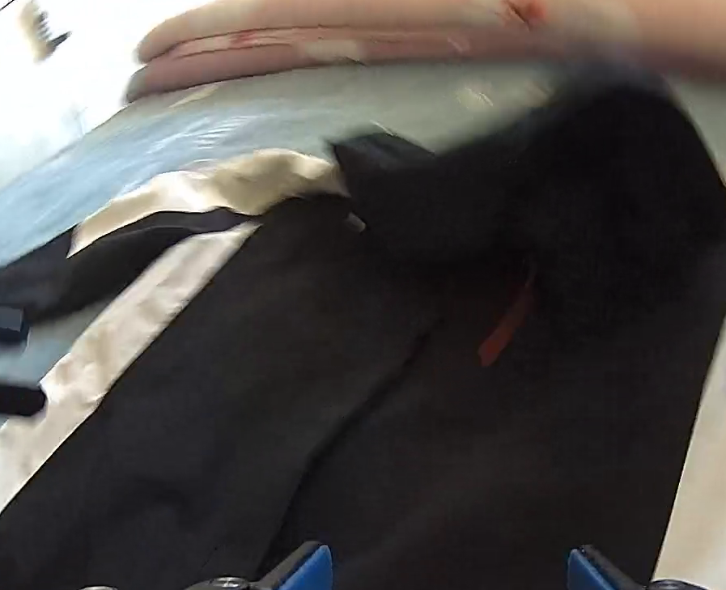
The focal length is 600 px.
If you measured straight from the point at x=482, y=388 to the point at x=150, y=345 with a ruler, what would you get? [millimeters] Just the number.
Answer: 263
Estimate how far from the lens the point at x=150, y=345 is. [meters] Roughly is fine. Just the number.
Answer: 0.45
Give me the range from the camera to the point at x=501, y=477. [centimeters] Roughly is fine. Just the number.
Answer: 27
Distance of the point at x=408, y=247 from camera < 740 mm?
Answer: yes
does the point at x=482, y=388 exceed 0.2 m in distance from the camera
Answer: yes
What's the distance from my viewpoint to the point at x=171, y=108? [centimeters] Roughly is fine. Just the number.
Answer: 119
